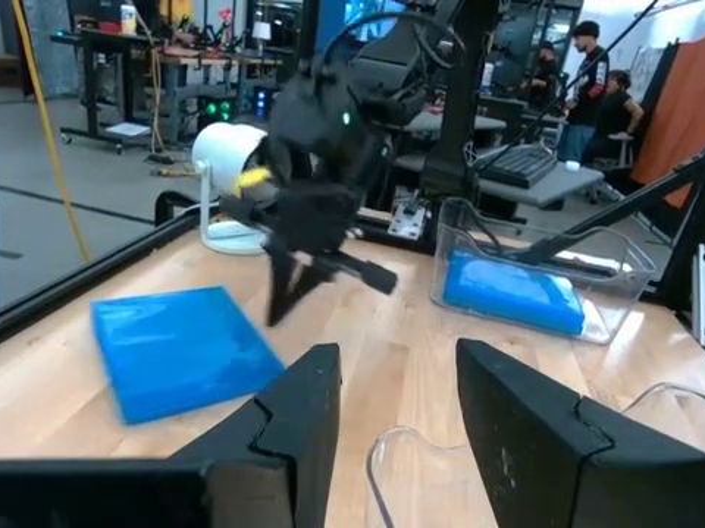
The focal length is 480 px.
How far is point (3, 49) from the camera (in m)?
4.68
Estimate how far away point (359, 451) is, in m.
0.37
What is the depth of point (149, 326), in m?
0.46
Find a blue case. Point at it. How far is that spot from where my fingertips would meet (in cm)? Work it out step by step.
Where the fingertips would meet: at (396, 352), depth: about 11.0 cm
Blue case: at (190, 358), depth: about 42.6 cm
Forward = object depth - fingertip depth = 42.6 - 11.0 = 31.6 cm
Right of the fingertips: about -15.5 cm
Down from the fingertips: about 6.1 cm
Distance = sqrt(forward^2 + right^2 + down^2) = sqrt(31.6^2 + (-15.5)^2 + 6.1^2) = 35.7 cm
